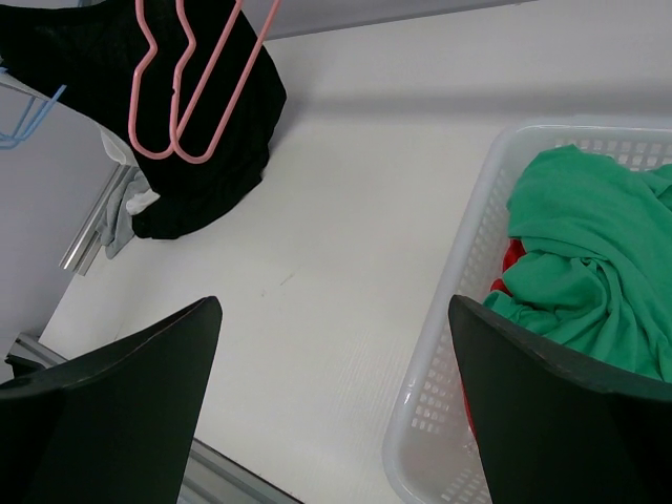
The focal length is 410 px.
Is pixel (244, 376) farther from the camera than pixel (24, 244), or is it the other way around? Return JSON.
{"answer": "pixel (24, 244)"}
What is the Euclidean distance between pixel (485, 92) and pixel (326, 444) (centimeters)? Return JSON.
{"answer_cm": 48.3}
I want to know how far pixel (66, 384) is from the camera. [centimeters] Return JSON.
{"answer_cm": 7.2}
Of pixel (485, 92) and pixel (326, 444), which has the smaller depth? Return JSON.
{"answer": "pixel (326, 444)"}
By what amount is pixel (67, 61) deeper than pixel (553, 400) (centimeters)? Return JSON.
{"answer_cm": 34.4}
